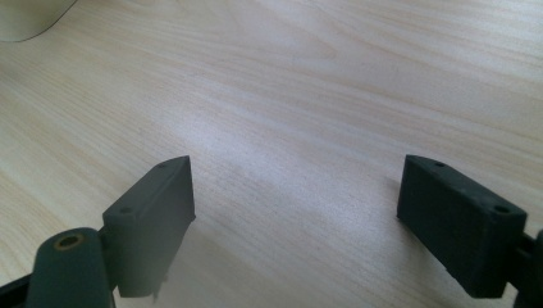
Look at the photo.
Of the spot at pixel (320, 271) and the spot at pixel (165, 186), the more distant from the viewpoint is the spot at pixel (320, 271).
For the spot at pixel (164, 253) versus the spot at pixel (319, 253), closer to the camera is the spot at pixel (164, 253).
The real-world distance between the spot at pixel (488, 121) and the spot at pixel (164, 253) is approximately 13.2 centimetres.
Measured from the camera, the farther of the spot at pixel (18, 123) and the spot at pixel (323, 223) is the spot at pixel (18, 123).
